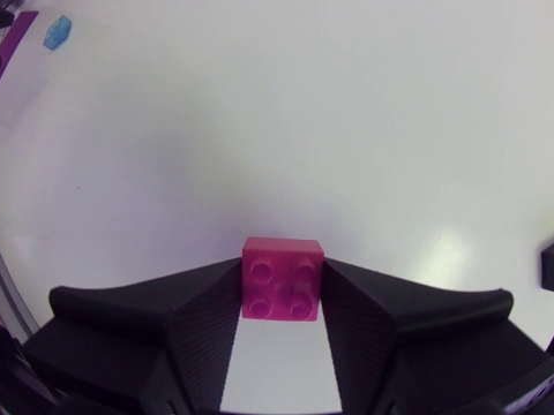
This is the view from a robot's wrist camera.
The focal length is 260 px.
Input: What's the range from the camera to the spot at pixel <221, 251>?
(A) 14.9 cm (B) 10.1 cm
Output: A
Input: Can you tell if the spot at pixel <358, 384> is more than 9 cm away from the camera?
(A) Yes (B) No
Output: B
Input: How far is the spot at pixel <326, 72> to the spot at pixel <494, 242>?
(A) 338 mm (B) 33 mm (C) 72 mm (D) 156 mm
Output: D
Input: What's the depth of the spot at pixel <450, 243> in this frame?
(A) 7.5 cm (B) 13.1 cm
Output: B
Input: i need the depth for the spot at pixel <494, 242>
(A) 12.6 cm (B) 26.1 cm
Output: A
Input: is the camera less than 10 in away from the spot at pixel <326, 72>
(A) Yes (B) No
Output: A
